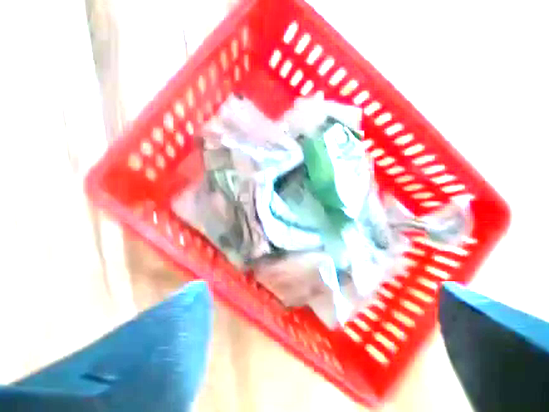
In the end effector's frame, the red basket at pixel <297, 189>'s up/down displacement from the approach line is 0.7 centimetres up.
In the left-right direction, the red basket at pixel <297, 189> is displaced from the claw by 0.7 centimetres to the left.
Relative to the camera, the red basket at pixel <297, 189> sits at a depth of 18.7 centimetres.
